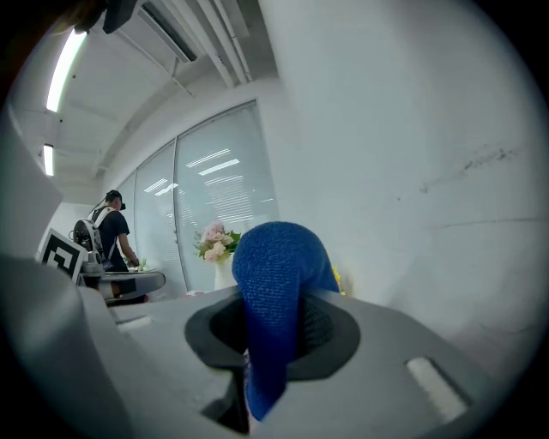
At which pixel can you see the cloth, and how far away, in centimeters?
(279, 256), 8.4 cm
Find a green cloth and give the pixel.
There isn't a green cloth in this view.
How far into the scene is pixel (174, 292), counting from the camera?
The camera is 114.2 cm from pixel (174, 292).
